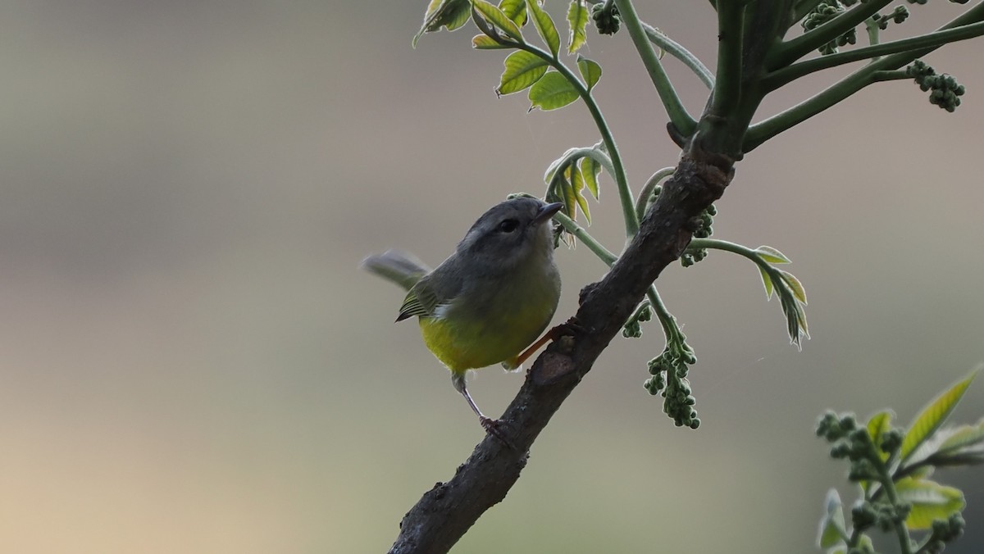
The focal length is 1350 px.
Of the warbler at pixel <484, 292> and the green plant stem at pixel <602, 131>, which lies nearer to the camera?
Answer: It looks like the green plant stem is nearer.
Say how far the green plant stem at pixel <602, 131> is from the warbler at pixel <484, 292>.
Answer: Approximately 14 centimetres.
